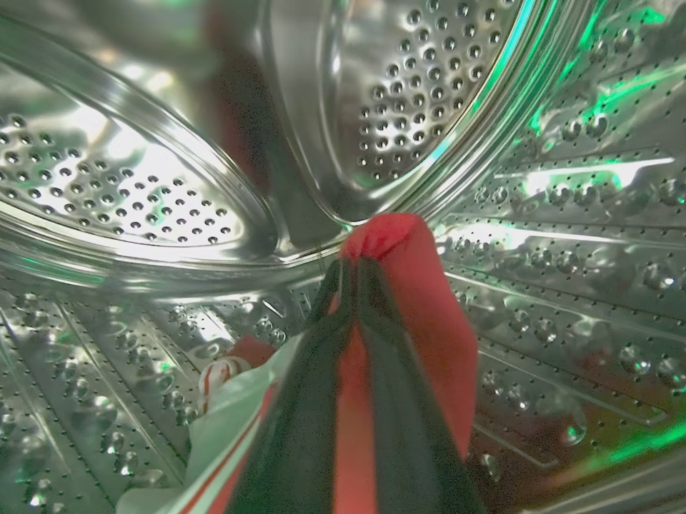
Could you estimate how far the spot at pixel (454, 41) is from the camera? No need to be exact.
About 0.26 metres.
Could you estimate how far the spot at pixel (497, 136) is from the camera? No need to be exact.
About 0.30 metres.
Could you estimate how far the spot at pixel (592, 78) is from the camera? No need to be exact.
About 0.24 metres.
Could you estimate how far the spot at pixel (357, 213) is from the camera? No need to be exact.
About 0.35 metres.
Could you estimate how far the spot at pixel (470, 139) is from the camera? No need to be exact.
About 0.31 metres.
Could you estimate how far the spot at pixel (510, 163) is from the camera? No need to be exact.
About 0.29 metres.
